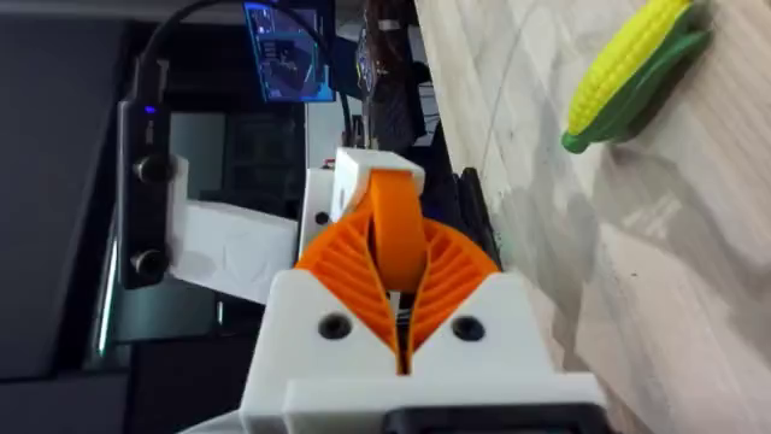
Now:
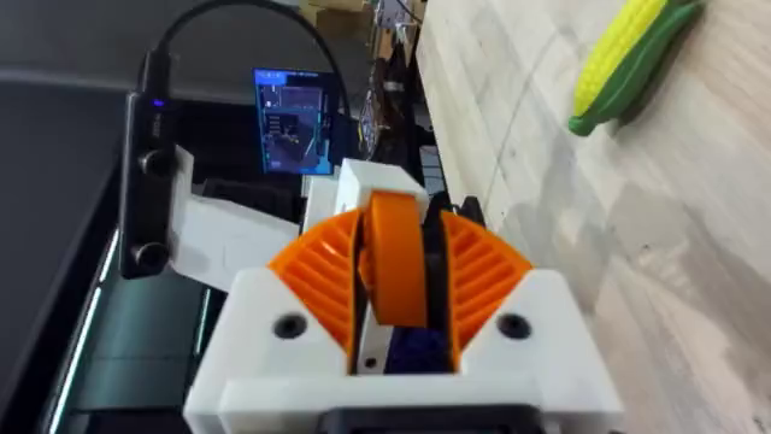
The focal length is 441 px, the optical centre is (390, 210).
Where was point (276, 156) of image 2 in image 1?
[275, 85]
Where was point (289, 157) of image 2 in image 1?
[289, 86]
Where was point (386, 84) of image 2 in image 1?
[381, 24]
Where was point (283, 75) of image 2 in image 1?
out of view
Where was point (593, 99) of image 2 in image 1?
[587, 123]
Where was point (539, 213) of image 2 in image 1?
[535, 205]
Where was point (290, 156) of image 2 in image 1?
[290, 85]
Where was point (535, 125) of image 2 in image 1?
[533, 111]
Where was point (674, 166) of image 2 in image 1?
[666, 203]
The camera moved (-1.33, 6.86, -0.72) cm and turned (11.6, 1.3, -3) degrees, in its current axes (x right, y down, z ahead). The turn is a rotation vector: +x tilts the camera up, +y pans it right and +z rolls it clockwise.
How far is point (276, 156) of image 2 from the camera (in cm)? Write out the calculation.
In image 1: (275, 85)
Lens distortion: small
Corrected for the turn = (275, 85) rotated by (-11.6, -1.3, 3) degrees = (273, 171)
Shift in y = 171 − 156 = 15 px
Pixels from centre = 171 − 210 = -39 px
Depth = (focal length × move down − pixels from centre × move ahead) / shift = (441 × 6.86 − (-39) × (-0.72)) / 15 = (3025.26 − 28.08) / 15 = 2997.18 / 15 = 199.8 cm
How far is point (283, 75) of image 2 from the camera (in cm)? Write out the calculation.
In image 1: out of view, so can't triangulate
Depth by eye ≈ 170.4 cm
